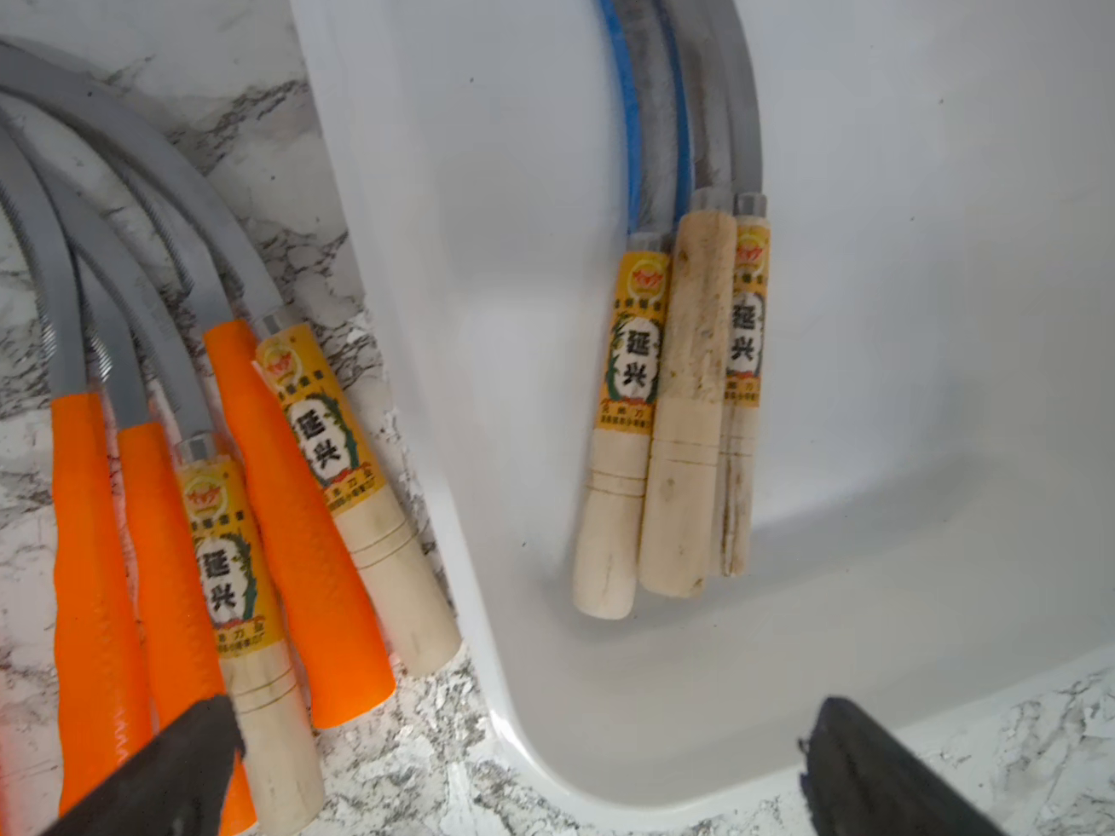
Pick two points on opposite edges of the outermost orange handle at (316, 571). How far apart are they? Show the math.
Actual size ≈ 14.4 cm
Opposite edges: (245, 321), (358, 716)
Size in pixels = sqrt((358 - 245)^2 + (716 - 321)^2) = 411 px
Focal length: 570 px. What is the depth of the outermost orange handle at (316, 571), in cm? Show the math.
Distance = focal length * actual size / size in pixels = 570 * 14.4 / 411 = 20.0 cm
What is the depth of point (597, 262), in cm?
23.0
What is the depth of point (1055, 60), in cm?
19.0
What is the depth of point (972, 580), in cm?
21.4
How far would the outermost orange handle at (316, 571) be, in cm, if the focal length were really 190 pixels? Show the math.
Distance = focal length * actual size / size in pixels = 190 * 14.4 / 411 = 6.7 cm
